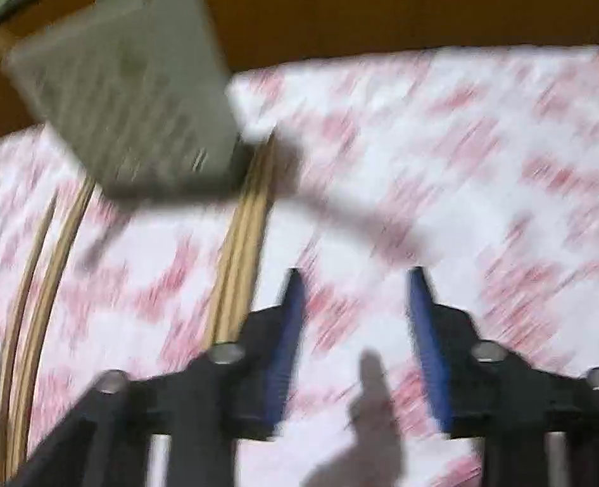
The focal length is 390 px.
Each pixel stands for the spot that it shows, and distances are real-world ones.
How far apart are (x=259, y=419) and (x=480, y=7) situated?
1.48 meters

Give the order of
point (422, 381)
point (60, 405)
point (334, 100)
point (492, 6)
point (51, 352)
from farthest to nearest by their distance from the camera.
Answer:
point (492, 6) → point (334, 100) → point (51, 352) → point (60, 405) → point (422, 381)

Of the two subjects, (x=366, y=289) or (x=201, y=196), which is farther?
(x=201, y=196)

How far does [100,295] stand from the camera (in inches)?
9.20

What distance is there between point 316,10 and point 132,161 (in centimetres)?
123.0

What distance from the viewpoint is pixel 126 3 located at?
14.5 cm

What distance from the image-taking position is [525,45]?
3.869 ft

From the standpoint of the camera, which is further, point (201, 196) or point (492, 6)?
point (492, 6)

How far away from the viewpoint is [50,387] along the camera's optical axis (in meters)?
0.20

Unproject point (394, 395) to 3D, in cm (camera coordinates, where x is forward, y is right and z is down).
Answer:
(16.1, 4.0, 6.9)

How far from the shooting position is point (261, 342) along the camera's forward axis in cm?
9.1

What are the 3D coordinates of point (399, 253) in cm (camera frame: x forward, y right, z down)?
(20.4, 5.3, 0.6)

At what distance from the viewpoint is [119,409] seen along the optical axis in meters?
0.07

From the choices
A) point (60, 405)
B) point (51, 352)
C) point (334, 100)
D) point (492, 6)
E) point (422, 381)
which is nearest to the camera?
point (422, 381)

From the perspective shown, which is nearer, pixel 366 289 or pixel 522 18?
pixel 366 289

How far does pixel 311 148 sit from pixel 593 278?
0.658 ft

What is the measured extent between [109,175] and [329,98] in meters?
0.18

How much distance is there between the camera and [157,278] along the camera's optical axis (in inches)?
9.11

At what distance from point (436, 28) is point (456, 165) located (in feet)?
4.15

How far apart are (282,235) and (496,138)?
15.9cm

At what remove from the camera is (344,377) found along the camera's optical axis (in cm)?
17.2

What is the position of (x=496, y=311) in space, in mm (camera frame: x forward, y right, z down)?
(170, 93, 36)

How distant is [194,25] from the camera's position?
0.18 metres
